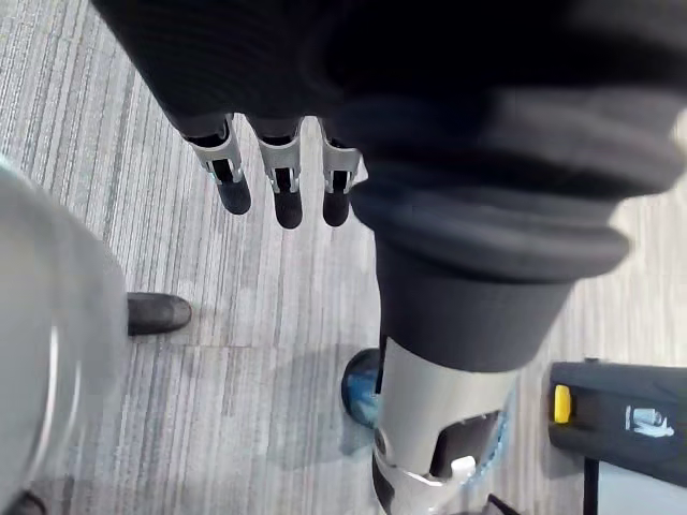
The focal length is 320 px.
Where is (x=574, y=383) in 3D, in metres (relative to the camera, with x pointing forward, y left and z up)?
(1.119, -0.775, -0.397)

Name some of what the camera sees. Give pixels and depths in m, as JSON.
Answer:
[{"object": "small bin", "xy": [359, 393], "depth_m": 0.655}, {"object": "large trash can", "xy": [617, 412], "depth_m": 1.074}]

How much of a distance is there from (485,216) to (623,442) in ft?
4.766

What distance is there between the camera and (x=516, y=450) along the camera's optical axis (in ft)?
3.021

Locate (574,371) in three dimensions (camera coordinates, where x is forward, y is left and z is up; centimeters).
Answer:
(112.3, -77.8, -35.8)

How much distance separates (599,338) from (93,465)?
1.545 metres

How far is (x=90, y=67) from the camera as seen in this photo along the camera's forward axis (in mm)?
506

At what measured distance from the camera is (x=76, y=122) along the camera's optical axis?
0.489 m

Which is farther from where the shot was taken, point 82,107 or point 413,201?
point 82,107

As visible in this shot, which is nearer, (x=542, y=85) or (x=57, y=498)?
(x=542, y=85)

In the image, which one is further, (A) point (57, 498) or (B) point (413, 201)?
(A) point (57, 498)

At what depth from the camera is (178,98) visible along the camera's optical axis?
78 millimetres

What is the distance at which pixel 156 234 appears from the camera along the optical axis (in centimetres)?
52.3

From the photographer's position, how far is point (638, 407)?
104.4cm

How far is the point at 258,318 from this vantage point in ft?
1.954

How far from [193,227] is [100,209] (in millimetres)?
128

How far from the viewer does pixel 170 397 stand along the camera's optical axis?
519 millimetres

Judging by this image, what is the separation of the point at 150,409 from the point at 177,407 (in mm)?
37
